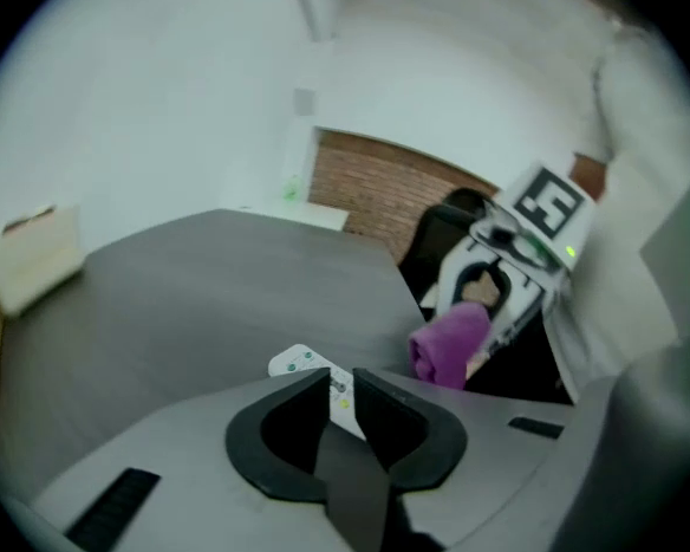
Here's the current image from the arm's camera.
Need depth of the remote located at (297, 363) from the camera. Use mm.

152 mm.

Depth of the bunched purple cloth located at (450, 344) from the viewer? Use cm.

12.6 cm.

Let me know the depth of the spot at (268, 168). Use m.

1.057 m.

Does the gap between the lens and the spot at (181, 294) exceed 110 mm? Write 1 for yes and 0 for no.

1

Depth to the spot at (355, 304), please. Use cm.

29.5 cm.

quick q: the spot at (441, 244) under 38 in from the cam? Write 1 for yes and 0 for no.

1

